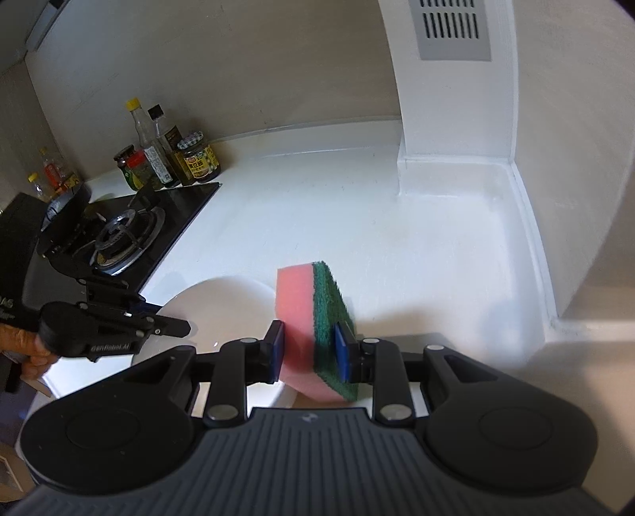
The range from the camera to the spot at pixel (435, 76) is 26.5 centimetres.
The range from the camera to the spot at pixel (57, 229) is 61.0 centimetres.
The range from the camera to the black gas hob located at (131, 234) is 45.0 centimetres.
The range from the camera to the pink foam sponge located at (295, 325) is 13.8 centimetres.
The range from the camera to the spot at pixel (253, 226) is 43.6 centimetres.
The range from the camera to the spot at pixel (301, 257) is 36.2 centimetres.
